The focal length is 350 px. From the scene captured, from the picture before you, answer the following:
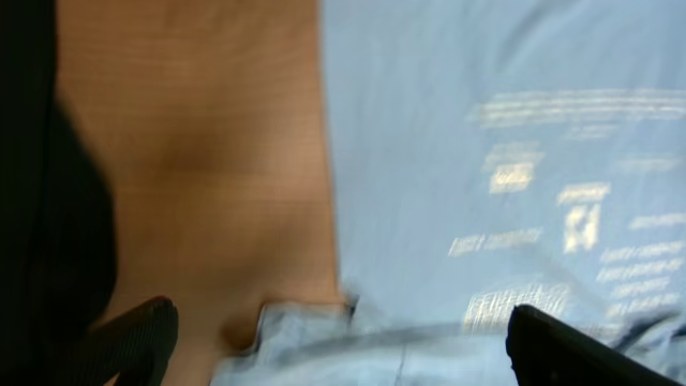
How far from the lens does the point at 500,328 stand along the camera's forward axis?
34.4cm

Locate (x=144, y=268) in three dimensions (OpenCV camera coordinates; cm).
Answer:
(-15.3, 5.7, 26.5)

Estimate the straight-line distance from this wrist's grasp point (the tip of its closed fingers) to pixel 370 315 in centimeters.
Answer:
23.0

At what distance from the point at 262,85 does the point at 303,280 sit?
16.1cm

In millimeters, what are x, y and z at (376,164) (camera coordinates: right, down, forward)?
(27, -25, 294)

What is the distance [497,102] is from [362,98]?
126 mm

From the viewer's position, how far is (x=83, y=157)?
0.797 ft

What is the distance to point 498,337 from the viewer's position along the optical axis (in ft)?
1.128

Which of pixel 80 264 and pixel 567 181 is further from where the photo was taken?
pixel 567 181

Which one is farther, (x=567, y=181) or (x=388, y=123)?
(x=567, y=181)

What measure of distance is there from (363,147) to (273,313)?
0.519ft

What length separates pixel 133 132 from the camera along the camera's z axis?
0.250 meters

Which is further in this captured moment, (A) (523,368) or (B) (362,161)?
(B) (362,161)

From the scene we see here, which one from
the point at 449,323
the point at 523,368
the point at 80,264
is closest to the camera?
the point at 523,368

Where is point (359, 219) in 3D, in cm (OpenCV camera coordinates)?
(1.3, 2.2, 29.8)

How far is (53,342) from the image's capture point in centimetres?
24.9

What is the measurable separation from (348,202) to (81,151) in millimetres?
199

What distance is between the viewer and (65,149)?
23.9cm

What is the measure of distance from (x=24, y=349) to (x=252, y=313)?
0.512ft

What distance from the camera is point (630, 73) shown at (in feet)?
1.116

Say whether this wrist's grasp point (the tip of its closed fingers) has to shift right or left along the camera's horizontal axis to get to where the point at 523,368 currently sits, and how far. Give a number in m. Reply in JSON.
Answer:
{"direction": "right", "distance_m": 0.047}

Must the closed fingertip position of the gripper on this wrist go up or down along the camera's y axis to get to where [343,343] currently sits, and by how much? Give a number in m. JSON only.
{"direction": "down", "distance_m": 0.099}

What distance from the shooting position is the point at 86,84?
24.0 cm

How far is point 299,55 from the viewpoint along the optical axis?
0.883 feet

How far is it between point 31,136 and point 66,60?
5.7 cm

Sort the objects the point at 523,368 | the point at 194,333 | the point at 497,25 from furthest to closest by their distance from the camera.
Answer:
the point at 497,25
the point at 194,333
the point at 523,368

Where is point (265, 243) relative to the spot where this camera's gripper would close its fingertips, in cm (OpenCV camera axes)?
(-6.3, 0.7, 18.7)
